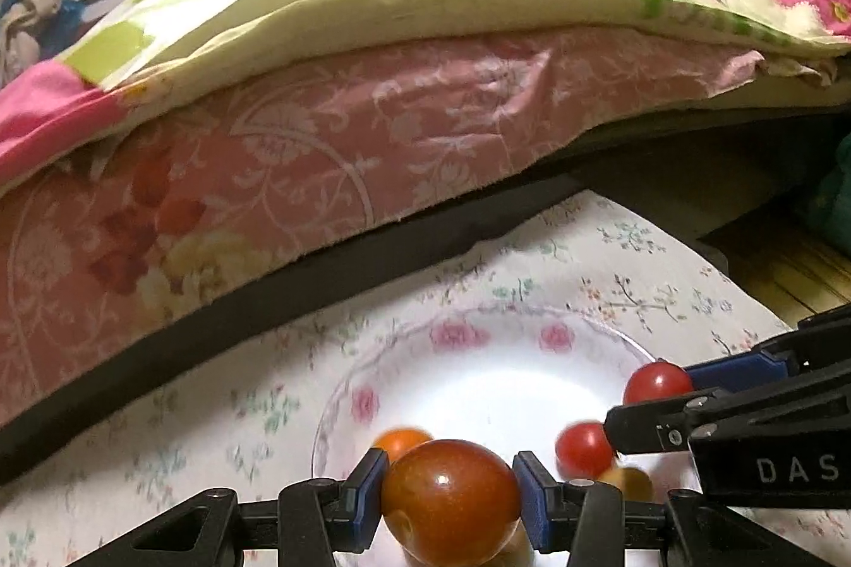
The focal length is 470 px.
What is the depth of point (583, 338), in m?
0.254
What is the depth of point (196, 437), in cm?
25.2
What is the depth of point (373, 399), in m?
0.241
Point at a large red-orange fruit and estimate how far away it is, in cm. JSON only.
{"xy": [450, 496], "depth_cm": 12.1}
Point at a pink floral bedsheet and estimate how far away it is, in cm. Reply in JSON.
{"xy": [127, 237], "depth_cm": 21.5}
